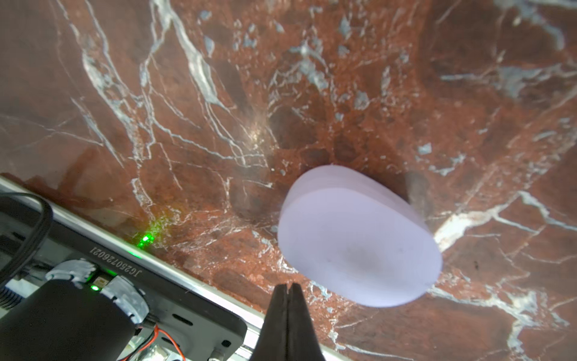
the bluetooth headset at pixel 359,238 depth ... 0.066 metres
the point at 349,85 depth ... 0.071 metres
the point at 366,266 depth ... 0.069 metres
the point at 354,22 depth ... 0.063 metres
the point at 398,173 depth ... 0.082 metres
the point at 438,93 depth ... 0.067 metres
